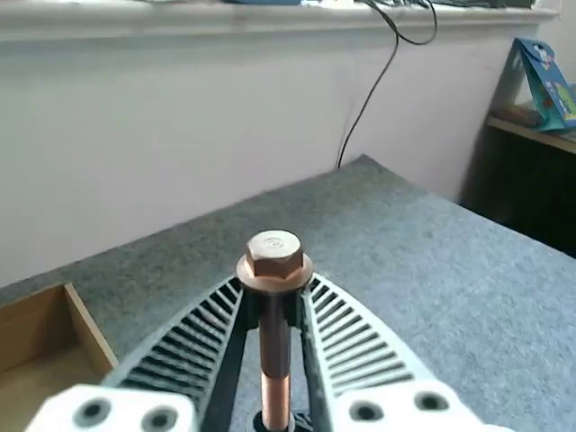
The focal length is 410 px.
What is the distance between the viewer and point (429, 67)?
2.491 ft

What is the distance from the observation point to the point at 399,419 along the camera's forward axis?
6.8 centimetres

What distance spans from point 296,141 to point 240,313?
20.22 inches

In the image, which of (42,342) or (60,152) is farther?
(60,152)

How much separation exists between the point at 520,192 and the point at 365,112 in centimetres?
78.7

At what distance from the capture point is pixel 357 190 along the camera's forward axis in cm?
65.2

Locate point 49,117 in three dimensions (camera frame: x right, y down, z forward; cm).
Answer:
(-21.0, -8.7, 36.0)

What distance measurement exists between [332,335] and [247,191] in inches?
19.51

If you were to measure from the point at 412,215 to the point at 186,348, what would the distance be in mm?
549

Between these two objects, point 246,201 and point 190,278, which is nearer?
point 190,278

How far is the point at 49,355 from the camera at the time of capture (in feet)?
1.136

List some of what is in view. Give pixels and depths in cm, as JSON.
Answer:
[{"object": "dark shelf", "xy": [532, 172], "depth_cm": 117.9}, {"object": "copper bolt", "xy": [274, 360], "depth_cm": 12.2}, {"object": "pale wall", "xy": [180, 136], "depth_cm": 46.2}]

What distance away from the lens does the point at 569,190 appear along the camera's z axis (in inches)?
44.51

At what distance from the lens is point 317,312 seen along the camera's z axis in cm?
9.9

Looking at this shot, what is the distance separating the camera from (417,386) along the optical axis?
0.246ft

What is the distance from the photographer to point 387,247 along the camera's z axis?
0.526 meters

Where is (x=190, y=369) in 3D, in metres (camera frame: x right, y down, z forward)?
(-0.020, 0.032, 0.084)

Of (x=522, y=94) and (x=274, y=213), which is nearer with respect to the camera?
(x=274, y=213)
